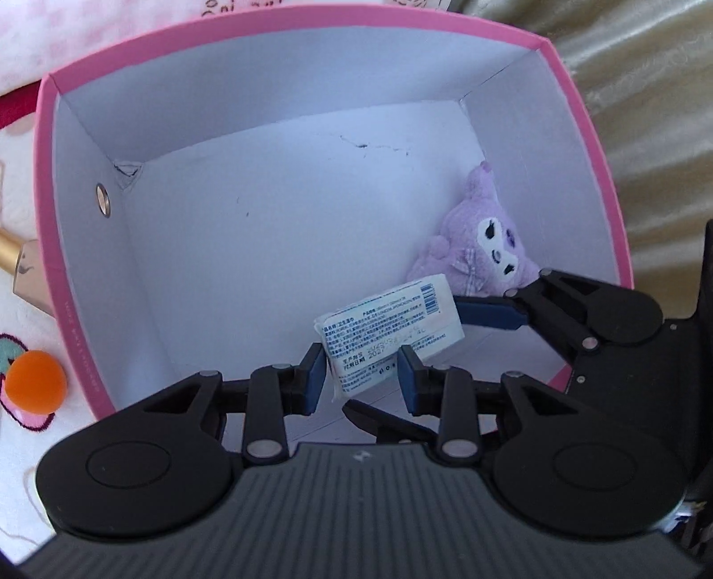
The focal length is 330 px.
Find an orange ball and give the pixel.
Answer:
(35,379)

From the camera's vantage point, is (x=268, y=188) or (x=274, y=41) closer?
(x=274, y=41)

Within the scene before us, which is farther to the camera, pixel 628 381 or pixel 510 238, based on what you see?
pixel 510 238

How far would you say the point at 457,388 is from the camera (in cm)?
8.6

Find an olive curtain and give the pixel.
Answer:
(645, 111)

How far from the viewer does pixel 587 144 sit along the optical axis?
17.5 cm

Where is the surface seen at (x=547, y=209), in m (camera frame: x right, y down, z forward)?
(0.147, -0.051, 0.228)

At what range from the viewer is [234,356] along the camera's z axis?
186 millimetres

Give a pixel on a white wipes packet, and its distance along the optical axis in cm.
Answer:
[392,332], 16.0 cm

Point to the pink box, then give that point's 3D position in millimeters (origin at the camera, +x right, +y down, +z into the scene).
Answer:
(285,58), at (-35, -103, 132)

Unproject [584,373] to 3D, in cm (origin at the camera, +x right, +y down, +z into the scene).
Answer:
(9.2, 4.0, 10.9)

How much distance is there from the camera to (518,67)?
0.634 feet

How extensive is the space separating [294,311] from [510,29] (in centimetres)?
22.7

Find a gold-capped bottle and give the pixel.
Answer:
[19, 271]

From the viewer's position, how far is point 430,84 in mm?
214

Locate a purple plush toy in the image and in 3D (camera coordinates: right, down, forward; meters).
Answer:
(485,249), at (0.085, -0.017, 0.214)

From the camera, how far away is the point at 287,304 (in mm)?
201

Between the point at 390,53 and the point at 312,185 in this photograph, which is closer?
the point at 390,53

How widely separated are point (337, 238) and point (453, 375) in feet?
0.457

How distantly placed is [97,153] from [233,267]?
0.348 ft

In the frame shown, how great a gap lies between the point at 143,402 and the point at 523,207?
27.9 centimetres

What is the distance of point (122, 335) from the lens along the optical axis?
11.0 centimetres

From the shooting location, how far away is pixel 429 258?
0.704 feet
